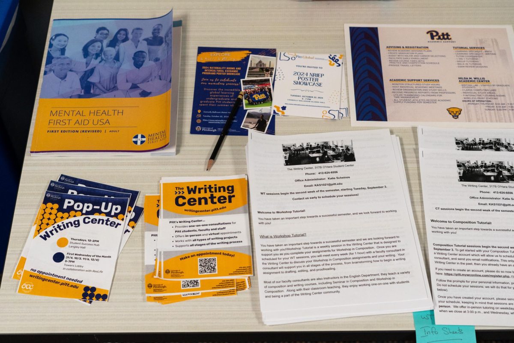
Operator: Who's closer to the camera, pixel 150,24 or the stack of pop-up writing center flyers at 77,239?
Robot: the stack of pop-up writing center flyers at 77,239
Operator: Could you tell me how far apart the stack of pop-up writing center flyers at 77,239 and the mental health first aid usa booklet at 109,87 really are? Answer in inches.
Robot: 9.8 inches
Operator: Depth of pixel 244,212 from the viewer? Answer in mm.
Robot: 783 millimetres
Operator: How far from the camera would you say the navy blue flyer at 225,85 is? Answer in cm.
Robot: 88.4 centimetres
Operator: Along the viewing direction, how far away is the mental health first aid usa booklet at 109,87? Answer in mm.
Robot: 865 millimetres
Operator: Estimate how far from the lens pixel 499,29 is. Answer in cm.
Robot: 93.0 centimetres
